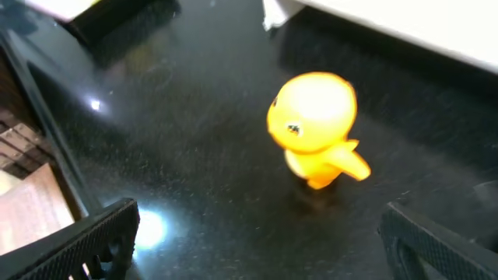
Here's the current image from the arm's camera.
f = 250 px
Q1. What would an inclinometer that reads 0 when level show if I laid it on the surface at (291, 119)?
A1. 48°.

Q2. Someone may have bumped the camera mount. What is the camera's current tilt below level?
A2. 57°.

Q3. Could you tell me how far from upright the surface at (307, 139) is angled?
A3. 22°.

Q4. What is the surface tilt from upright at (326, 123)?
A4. 39°.

